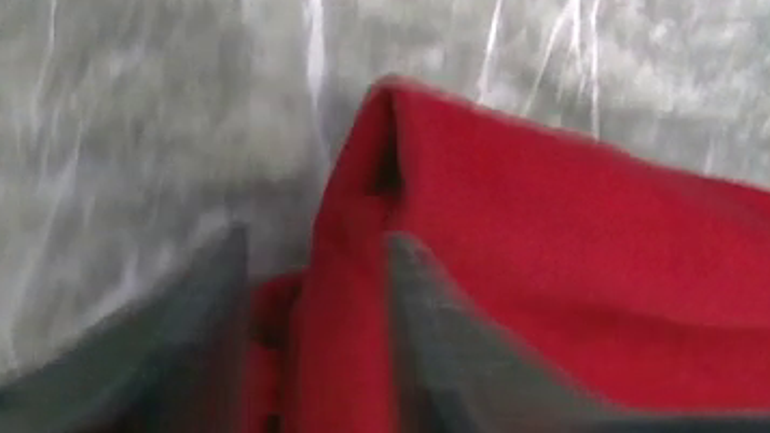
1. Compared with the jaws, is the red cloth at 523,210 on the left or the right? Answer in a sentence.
Aligning the TCP with the red cloth at 523,210 requires a shift to the right.
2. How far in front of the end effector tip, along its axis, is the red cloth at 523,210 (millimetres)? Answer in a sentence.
The approach depth from the fingertips to the red cloth at 523,210 is about 35 mm.
